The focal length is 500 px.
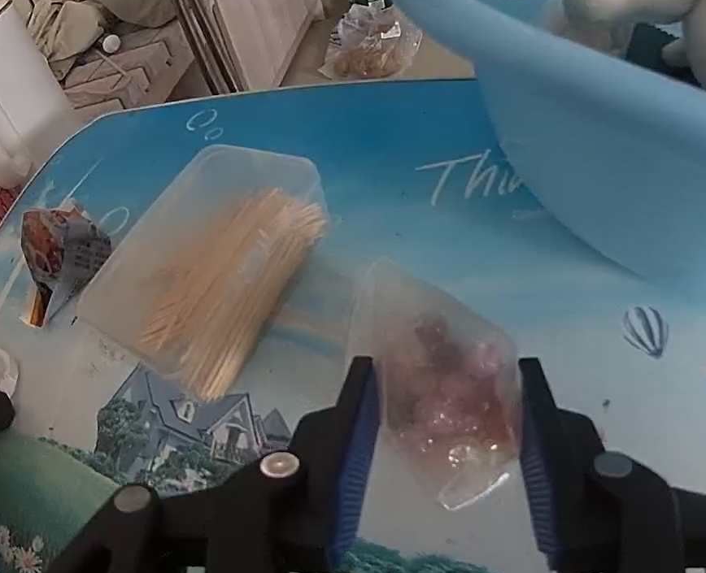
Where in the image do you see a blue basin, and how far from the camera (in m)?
[697, 213], 0.093 m

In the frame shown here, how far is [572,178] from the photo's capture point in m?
0.123

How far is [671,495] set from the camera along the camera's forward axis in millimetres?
63

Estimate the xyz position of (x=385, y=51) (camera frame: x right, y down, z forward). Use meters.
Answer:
(0.066, -0.577, 1.134)

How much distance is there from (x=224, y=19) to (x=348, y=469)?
0.955m

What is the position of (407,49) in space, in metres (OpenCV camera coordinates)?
(0.125, -0.610, 1.178)

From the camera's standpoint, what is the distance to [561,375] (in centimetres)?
13.6

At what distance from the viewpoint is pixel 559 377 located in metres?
0.136

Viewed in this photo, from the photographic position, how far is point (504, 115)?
0.140 m

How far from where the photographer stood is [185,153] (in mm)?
252

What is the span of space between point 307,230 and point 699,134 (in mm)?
138

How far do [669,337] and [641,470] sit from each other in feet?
0.265

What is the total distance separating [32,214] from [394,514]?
0.198 metres

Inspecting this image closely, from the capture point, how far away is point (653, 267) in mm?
131

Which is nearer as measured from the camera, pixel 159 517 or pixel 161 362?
pixel 159 517

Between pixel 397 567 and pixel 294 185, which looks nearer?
pixel 397 567

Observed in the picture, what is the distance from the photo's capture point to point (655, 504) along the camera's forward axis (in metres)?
0.061
